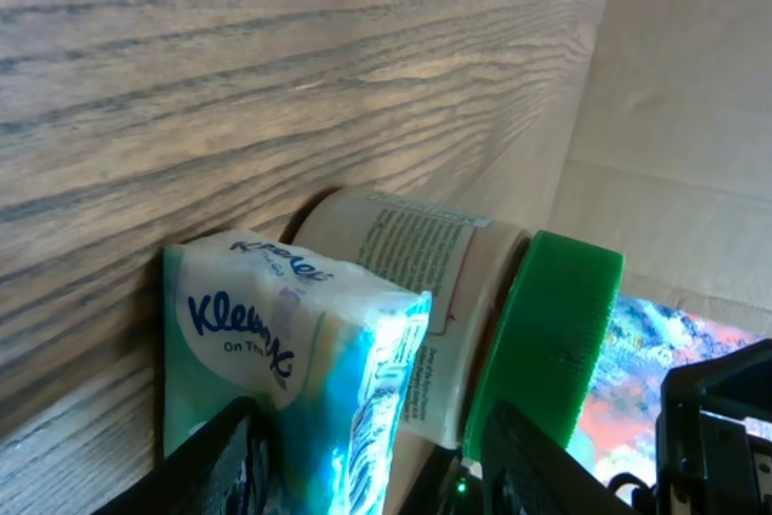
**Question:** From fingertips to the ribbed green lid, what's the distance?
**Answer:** 4.7 centimeters

